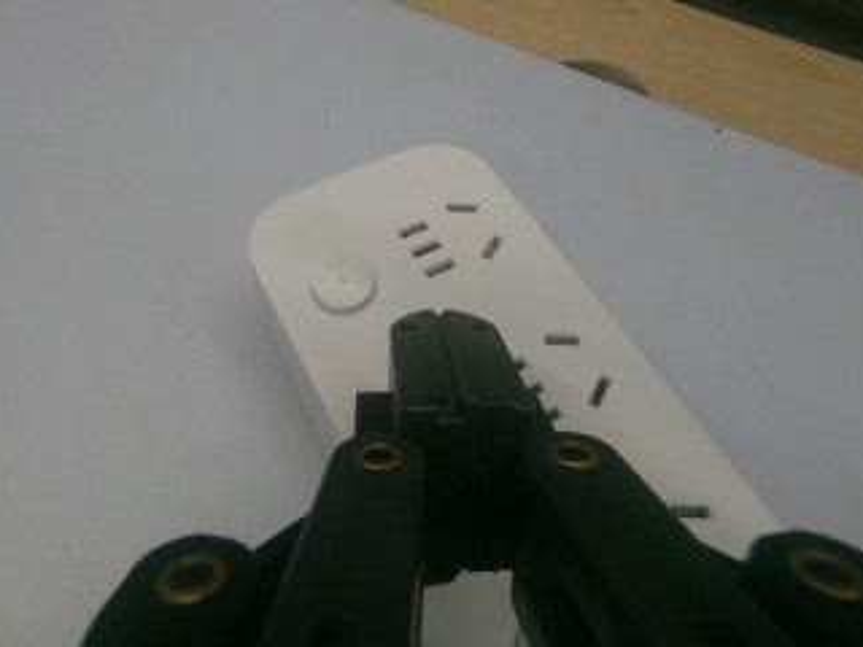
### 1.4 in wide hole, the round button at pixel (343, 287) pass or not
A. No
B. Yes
B. Yes

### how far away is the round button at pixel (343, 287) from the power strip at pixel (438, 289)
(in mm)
21 mm.

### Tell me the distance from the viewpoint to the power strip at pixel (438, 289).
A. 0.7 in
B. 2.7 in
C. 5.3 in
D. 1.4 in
C. 5.3 in

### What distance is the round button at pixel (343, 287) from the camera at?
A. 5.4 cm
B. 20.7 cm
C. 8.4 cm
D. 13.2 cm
D. 13.2 cm

